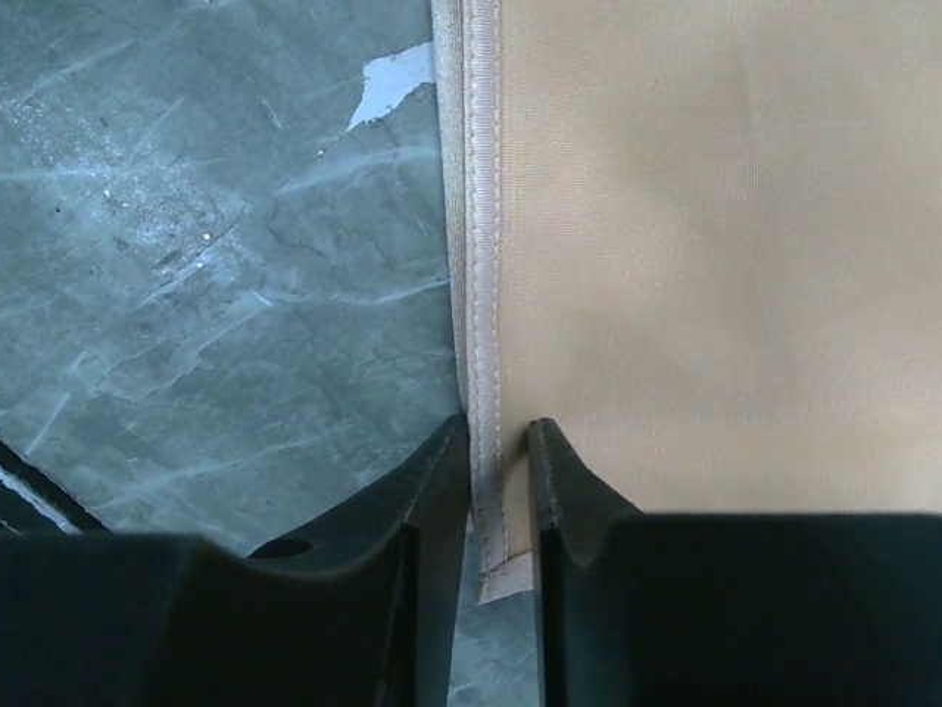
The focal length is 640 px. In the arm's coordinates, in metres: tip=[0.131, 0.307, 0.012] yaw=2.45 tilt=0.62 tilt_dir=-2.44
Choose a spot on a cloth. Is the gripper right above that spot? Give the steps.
Cloth: pixel (792, 243)
Where the gripper would land: (498, 419)
Gap right in the picture ~ 0.073 m
Gap up in the picture ~ 0.041 m
Picture right, in the arm's axes = (cos(yaw), sin(yaw)) = (cos(2.45), sin(2.45)) = (-0.770, 0.638)
Picture up, in the arm's axes = (-sin(yaw), cos(yaw)) = (-0.638, -0.770)
Move = gap right * picture right + gap up * picture up = 0.073 * (-0.770, 0.638) + 0.041 * (-0.638, -0.770) = (-0.082, 0.015) m
Goal = tip + move = (0.131, 0.307) + (-0.082, 0.015) = (0.049, 0.322) m
Distance to move = sqrt((-0.082)**2 + 0.015**2) = 0.083 m
Lined up (within 0.02 m)? 0.083 >= 0.02, so no
